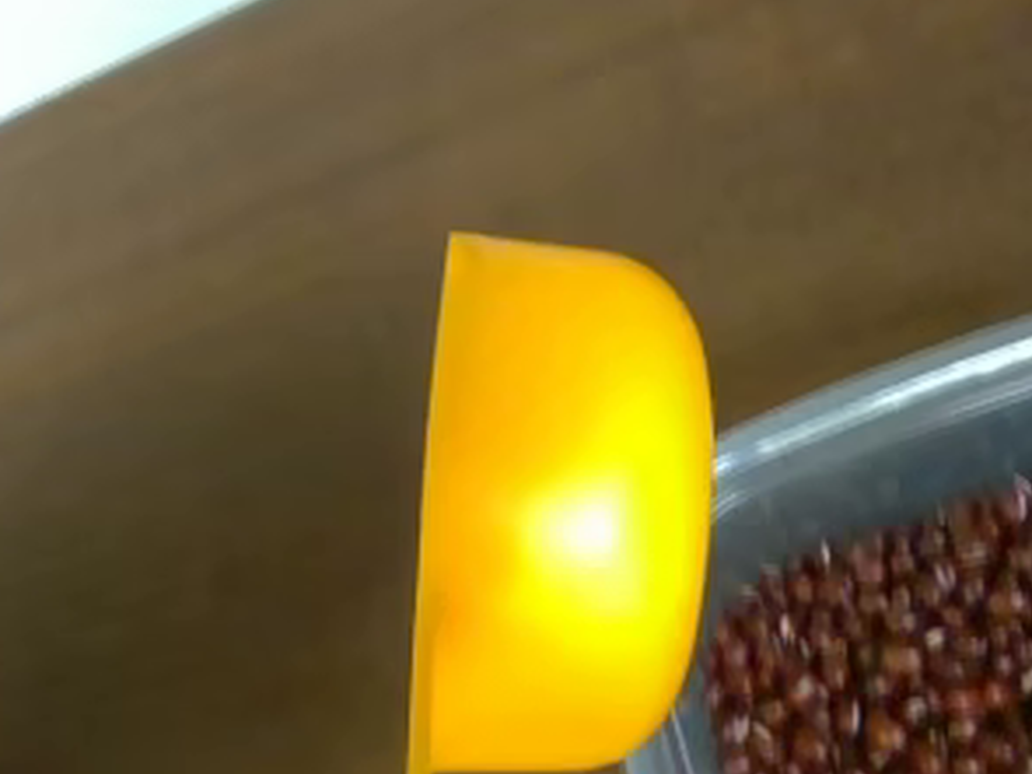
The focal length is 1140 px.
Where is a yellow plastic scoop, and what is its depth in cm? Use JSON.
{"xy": [571, 436], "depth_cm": 11.0}
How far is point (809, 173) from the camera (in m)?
0.327
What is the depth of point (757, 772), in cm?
21.9
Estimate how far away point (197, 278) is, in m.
0.402
